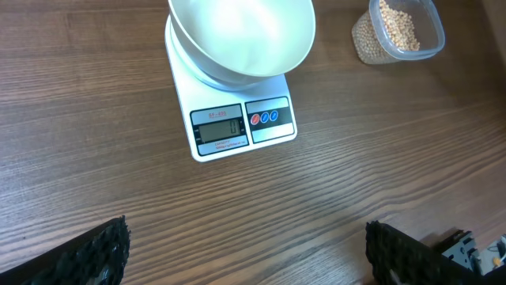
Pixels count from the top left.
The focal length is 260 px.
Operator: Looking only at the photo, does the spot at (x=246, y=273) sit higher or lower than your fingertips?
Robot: Lower.
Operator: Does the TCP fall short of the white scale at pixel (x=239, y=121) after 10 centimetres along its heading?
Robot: Yes.
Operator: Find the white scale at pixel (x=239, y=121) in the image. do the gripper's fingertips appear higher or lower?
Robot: Lower.
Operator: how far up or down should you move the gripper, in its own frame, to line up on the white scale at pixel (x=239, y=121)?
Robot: 4.8 centimetres down.
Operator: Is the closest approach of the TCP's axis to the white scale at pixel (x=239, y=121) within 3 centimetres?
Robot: No.
